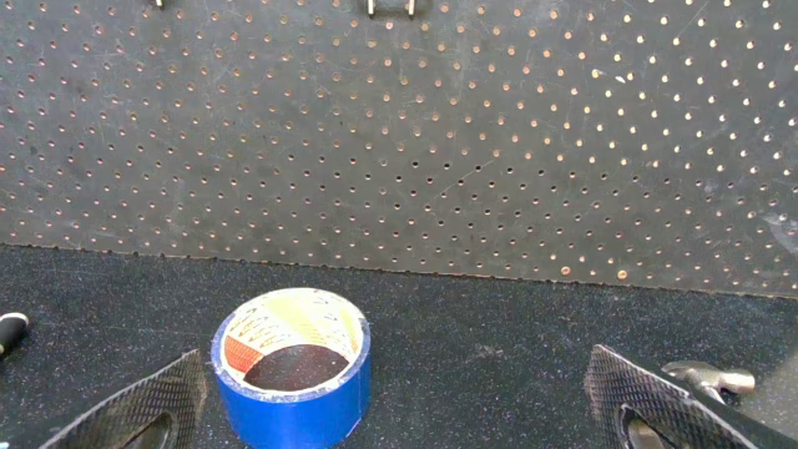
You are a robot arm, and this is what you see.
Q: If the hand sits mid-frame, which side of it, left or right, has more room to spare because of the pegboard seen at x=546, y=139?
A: left
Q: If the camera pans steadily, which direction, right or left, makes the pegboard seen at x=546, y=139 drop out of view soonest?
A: left
